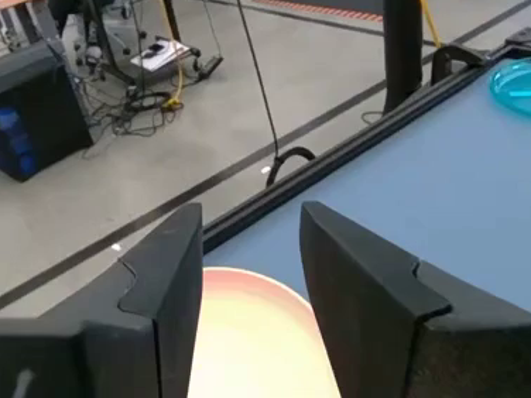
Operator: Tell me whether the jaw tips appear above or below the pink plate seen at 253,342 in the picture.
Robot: Above.
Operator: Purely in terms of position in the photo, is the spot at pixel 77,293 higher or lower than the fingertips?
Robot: Lower.
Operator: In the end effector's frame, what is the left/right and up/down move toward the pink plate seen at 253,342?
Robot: 2.5 centimeters to the right and 19.7 centimeters down.
